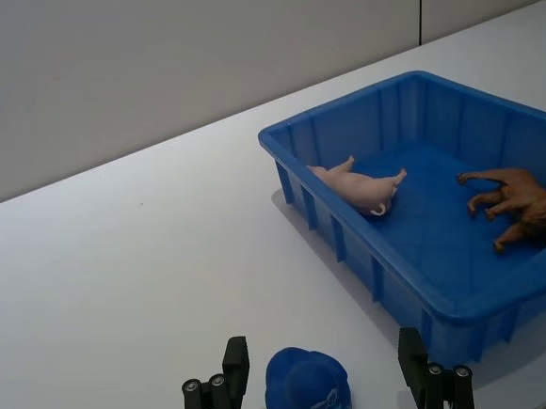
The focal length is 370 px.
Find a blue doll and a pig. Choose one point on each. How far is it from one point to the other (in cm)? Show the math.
Blue doll: pixel (309, 385), depth ≈ 17.7 cm
Pig: pixel (361, 185), depth ≈ 30.4 cm
Gap in the image plane ≈ 11.6 cm
Depth gap = 30.4 - 17.7 = 12.7 cm
Total distance = √(gap in the image plane² + depth gap²) = √(11.6² + 12.7²) = 17.2 cm
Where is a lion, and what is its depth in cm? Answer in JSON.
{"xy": [528, 206], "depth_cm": 25.3}
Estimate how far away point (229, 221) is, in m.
0.358
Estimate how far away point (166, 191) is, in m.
0.417
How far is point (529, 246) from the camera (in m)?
0.263
